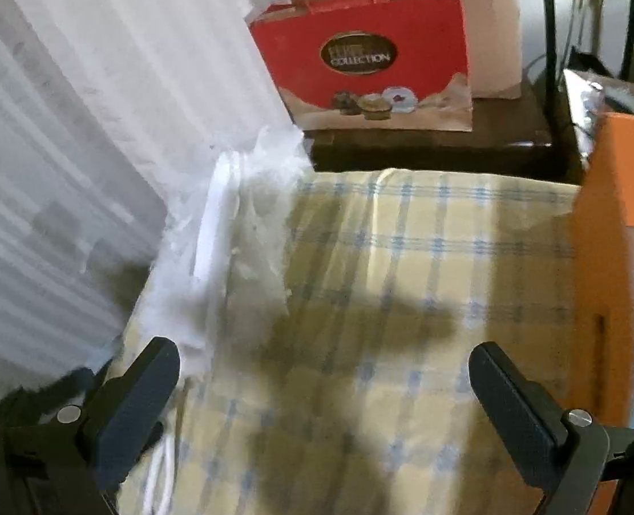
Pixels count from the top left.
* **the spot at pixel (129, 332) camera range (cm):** 29.0
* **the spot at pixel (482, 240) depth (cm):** 22.4
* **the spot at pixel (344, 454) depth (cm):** 18.3
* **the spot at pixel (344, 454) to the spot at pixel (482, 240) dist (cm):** 16.5
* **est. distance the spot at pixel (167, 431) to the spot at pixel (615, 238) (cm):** 30.3
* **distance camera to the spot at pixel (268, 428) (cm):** 20.5
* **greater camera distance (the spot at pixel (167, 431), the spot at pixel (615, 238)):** spot at pixel (167, 431)
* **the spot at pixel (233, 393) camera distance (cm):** 22.7
